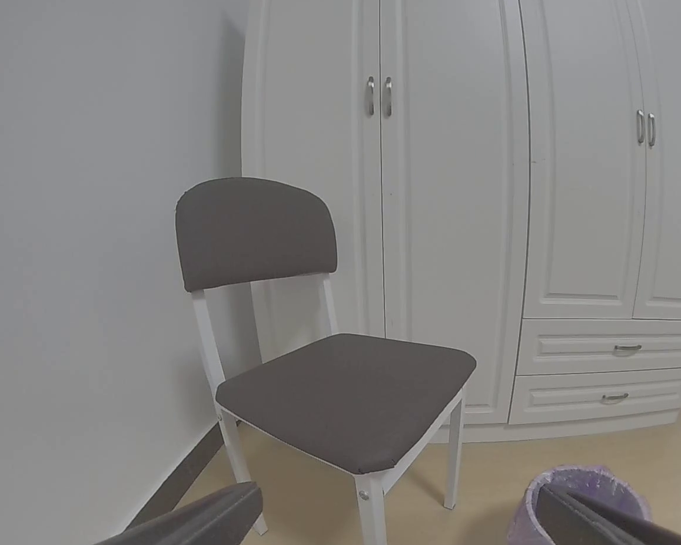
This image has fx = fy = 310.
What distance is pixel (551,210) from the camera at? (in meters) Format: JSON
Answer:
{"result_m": 0.720}
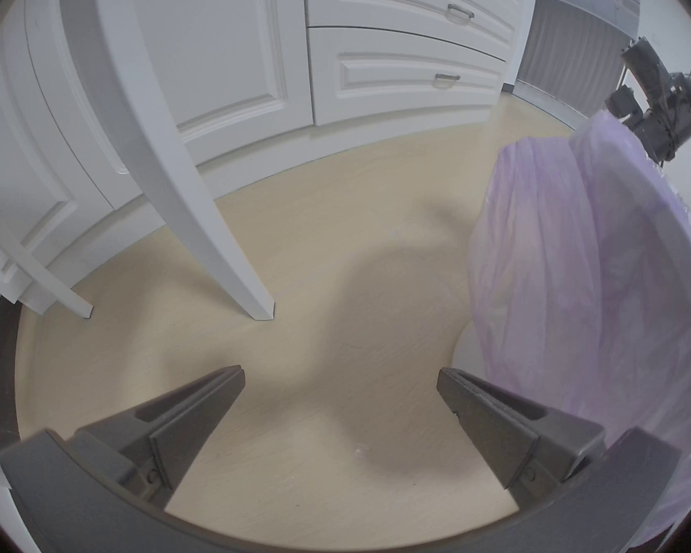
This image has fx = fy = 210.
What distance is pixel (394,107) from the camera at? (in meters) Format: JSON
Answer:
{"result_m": 0.412}
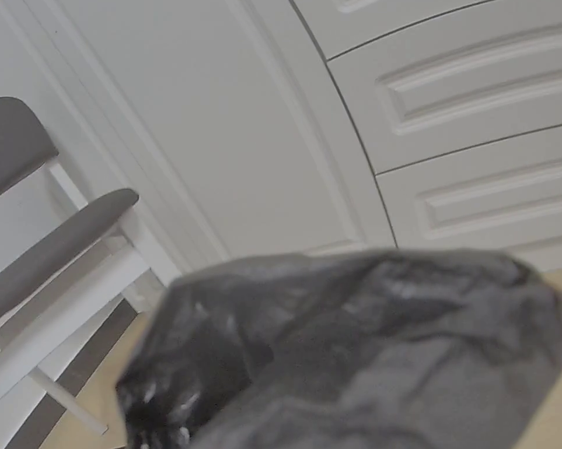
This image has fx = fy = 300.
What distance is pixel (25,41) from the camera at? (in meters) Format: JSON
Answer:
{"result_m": 0.477}
